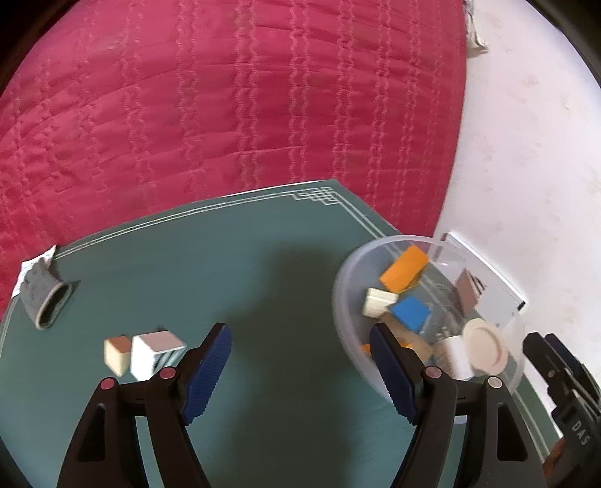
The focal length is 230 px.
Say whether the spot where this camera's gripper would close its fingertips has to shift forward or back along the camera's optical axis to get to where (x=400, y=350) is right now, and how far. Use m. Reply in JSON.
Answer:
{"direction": "back", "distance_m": 0.045}

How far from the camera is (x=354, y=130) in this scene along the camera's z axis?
435mm

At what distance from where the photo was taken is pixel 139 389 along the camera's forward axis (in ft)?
0.202

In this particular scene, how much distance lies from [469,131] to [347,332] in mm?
801

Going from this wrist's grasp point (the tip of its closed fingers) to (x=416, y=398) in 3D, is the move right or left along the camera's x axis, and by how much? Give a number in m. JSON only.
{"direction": "right", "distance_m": 0.039}

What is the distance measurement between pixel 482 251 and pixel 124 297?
95.3cm

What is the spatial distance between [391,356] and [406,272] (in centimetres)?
17.6

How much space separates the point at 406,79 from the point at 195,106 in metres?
0.474

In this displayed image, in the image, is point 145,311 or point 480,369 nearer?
point 480,369

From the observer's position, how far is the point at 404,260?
243 mm

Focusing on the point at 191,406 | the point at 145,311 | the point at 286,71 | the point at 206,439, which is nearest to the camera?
the point at 191,406

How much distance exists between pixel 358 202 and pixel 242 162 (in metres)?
0.229

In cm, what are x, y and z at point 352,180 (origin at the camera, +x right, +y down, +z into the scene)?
(12.0, -19.6, 51.1)

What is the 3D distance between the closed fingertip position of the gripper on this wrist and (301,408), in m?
0.080

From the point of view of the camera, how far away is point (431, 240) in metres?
0.267

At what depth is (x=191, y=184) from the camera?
0.378m

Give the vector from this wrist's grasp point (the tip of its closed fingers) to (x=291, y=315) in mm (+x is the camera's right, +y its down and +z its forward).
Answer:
(-10, 16, 91)

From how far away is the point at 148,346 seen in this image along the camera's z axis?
0.152 meters

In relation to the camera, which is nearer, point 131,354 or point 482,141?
point 131,354

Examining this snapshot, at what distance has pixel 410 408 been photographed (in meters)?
0.060

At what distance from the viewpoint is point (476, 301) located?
0.643 ft

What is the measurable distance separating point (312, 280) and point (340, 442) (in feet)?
0.558

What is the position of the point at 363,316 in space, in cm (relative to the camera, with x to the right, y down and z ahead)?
(6.1, 5.2, 21.8)

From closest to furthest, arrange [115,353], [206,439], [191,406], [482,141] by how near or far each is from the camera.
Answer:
1. [191,406]
2. [206,439]
3. [115,353]
4. [482,141]

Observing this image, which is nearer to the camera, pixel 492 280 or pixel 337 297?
pixel 337 297

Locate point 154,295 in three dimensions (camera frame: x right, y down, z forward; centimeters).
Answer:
(-17.1, 3.7, 22.8)

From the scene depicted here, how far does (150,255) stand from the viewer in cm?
27.9
